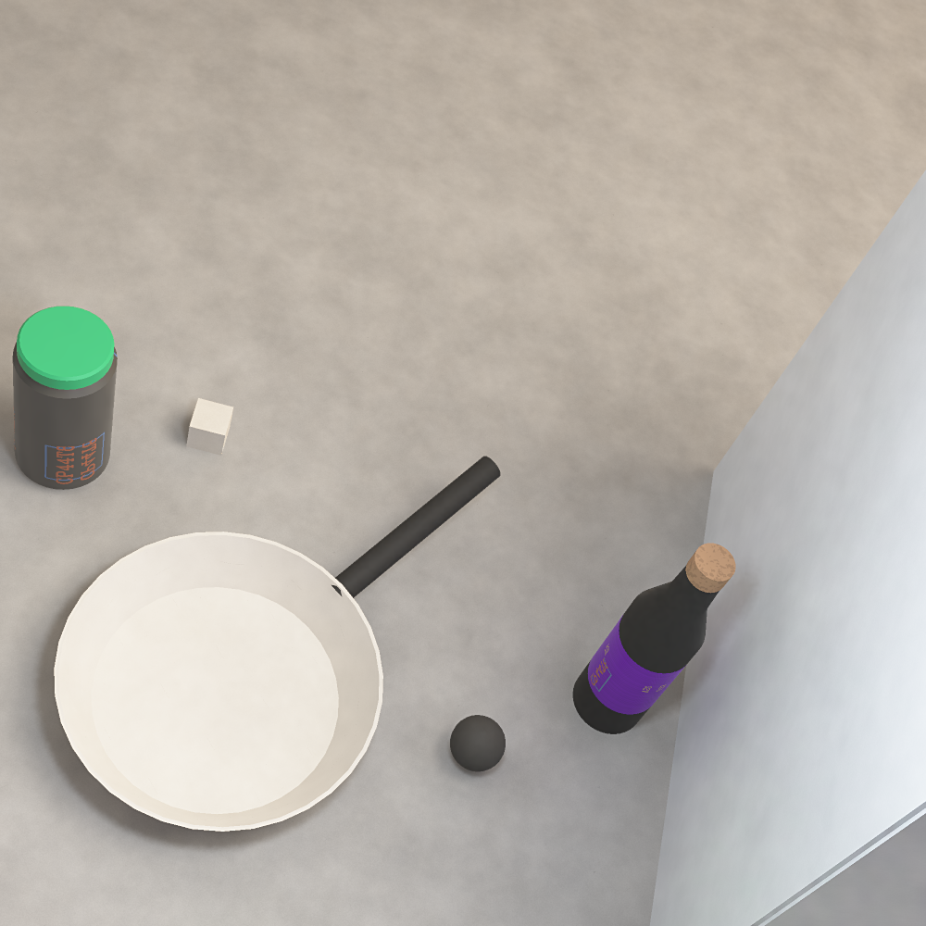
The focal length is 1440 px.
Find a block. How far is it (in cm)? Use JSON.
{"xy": [209, 426], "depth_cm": 119.2}
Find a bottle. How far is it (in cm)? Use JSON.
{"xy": [651, 644], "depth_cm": 104.5}
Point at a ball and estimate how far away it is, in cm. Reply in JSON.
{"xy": [477, 743], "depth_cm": 108.2}
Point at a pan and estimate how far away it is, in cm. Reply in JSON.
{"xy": [231, 671], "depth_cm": 110.5}
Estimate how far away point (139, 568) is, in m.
1.10
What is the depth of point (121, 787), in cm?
101.1
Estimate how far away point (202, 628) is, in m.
1.12
